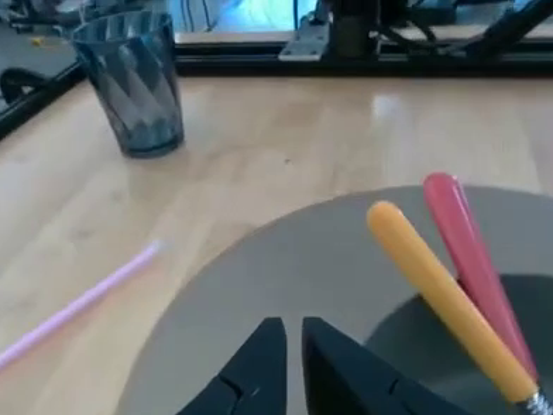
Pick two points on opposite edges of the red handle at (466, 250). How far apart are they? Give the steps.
Real size ~ 8.0 cm
Opposite edges: (434, 172), (508, 348)
Size in the image = sqrt((508 - 434)**2 + (348 - 172)**2) = 191 px
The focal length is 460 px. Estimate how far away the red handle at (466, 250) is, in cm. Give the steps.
Distance from the camera = focal length * real size / size in the image = 460 * 8.0 / 191 = 19.3 cm
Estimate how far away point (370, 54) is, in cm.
52.8
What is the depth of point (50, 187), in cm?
42.6
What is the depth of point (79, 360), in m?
0.269
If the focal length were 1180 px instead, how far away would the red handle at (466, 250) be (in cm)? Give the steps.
Distance from the camera = focal length * real size / size in the image = 1180 * 8.0 / 191 = 49.4 cm
